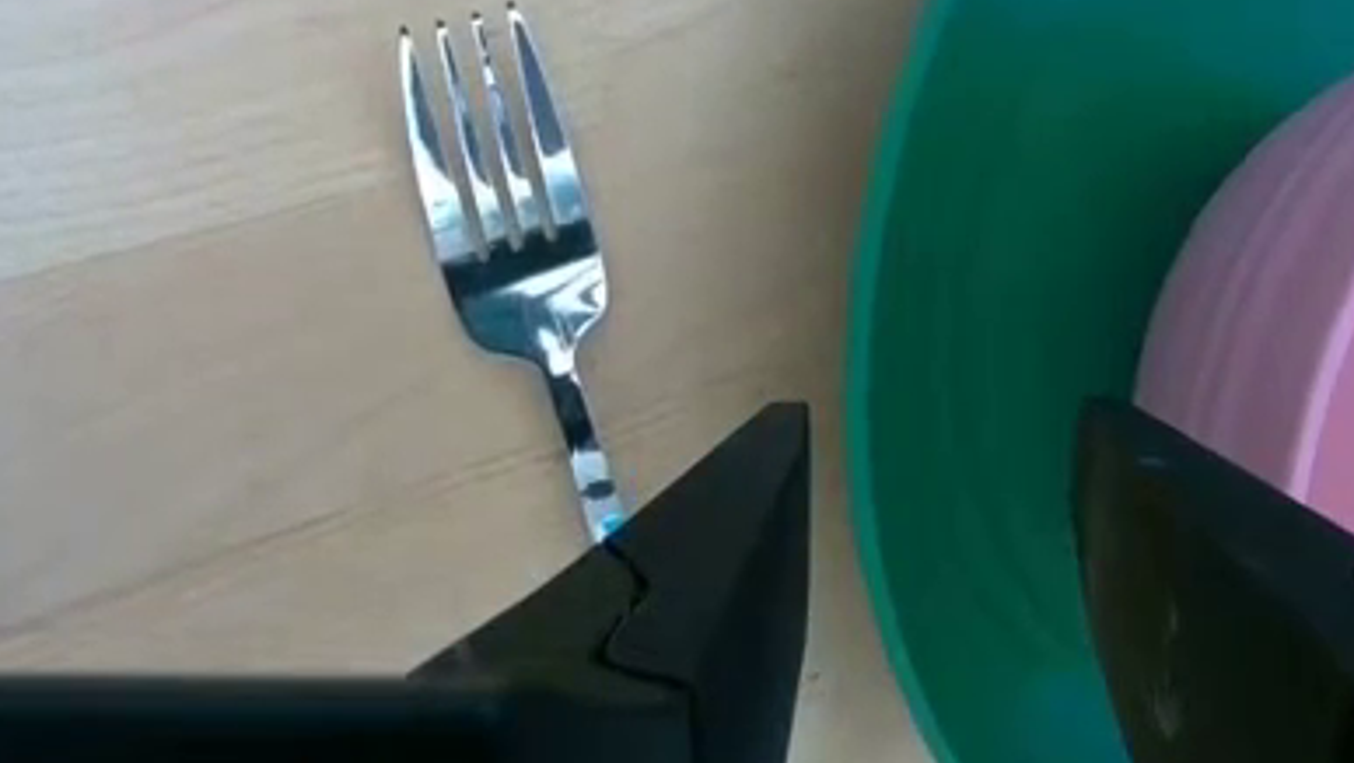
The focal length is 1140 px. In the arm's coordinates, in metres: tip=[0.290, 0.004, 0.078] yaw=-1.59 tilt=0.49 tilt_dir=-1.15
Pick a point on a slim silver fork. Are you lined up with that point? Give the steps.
Slim silver fork: pixel (505, 211)
Spot straight below the gripper: (651, 305)
Gap right in the image ≈ -0.022 m
Gap up in the image ≈ 0.017 m
Image right, in the arm's axes = (cos(yaw), sin(yaw)) = (cos(-1.59), sin(-1.59)) = (-0.019, -1.000)
Image up, in the arm's axes = (-sin(yaw), cos(yaw)) = (1.000, -0.019)
Move = gap right * image right + gap up * image up = -0.022 * (-0.019, -1.000) + 0.017 * (1.000, -0.019) = (0.017, 0.022) m
Target = tip + move = (0.290, 0.004) + (0.017, 0.022) = (0.307, 0.026) m
Distance to move = sqrt(0.017^2 + 0.022^2) = 0.028 m
Lined up (within 0.02 m)? 0.028 >= 0.02, so no
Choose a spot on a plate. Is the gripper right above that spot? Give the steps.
Plate: pixel (1082, 64)
Spot straight below the gripper: (651, 305)
Gap right in the image ≈ 0.077 m
Gap up in the image ≈ 0.038 m
Image right, in the arm's axes = (cos(yaw), sin(yaw)) = (cos(-1.59), sin(-1.59)) = (-0.019, -1.000)
Image up, in the arm's axes = (-sin(yaw), cos(yaw)) = (1.000, -0.019)
Move = gap right * image right + gap up * image up = 0.077 * (-0.019, -1.000) + 0.038 * (1.000, -0.019) = (0.037, -0.078) m
Target = tip + move = (0.290, 0.004) + (0.037, -0.078) = (0.327, -0.074) m
Distance to move = sqrt(0.037^2 + (-0.078)^2) = 0.086 m
Lined up (within 0.02 m)? 0.086 >= 0.02, so no
